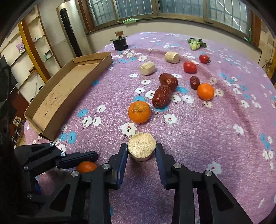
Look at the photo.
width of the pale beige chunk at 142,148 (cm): 3.0
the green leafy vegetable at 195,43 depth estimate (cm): 31.4
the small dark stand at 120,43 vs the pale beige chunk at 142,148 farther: small dark stand
